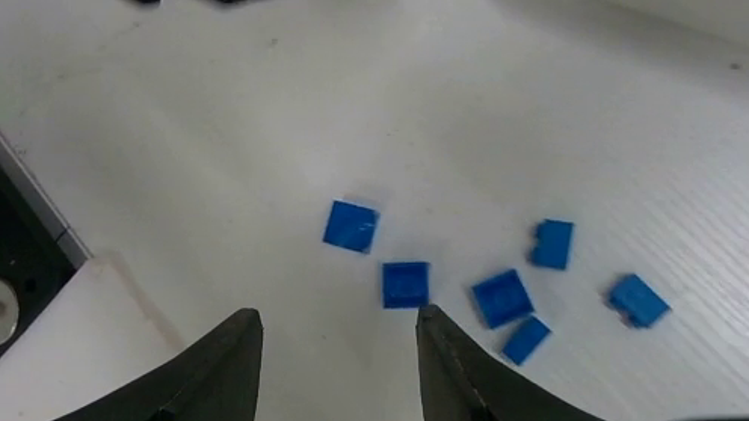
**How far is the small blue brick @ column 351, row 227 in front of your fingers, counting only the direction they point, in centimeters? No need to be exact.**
6 centimeters more.

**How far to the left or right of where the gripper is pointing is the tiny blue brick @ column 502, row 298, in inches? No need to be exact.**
Around 2 inches right.

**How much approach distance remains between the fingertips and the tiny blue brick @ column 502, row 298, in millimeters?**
Approx. 30 millimeters.

